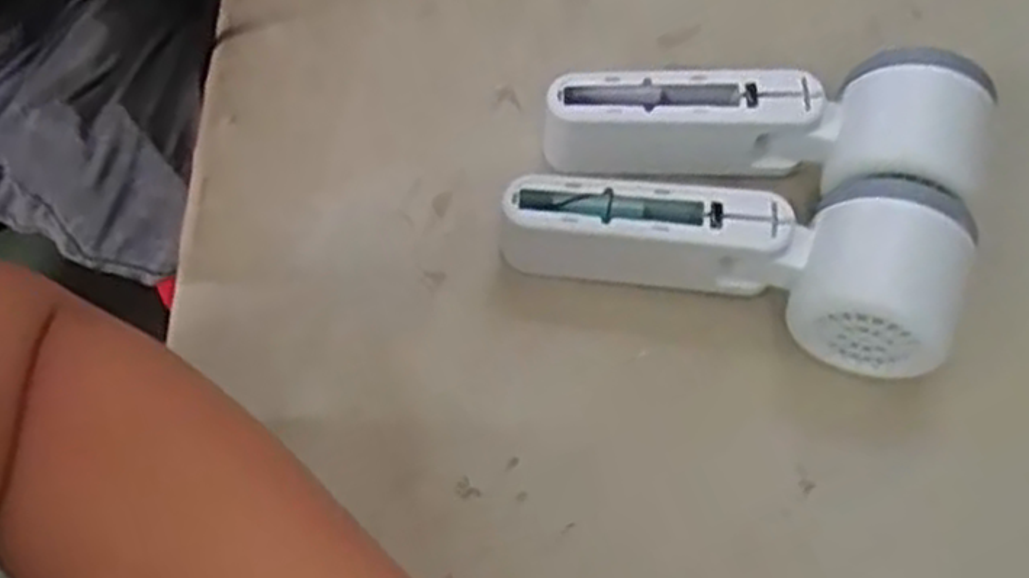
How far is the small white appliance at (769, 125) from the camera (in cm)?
41.9
